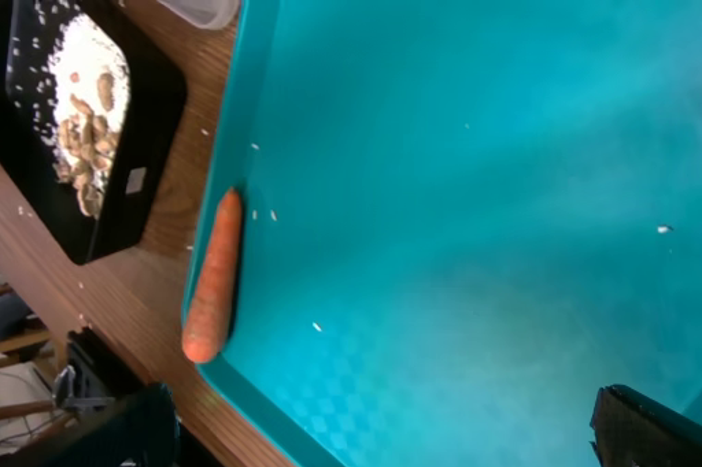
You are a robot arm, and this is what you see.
> Mirror this picture across its vertical midline: is the black tray at <95, 237> now left or right of centre?
Right.
> If this photo were rotated 180 degrees, would the carrot end up left of centre?
No.
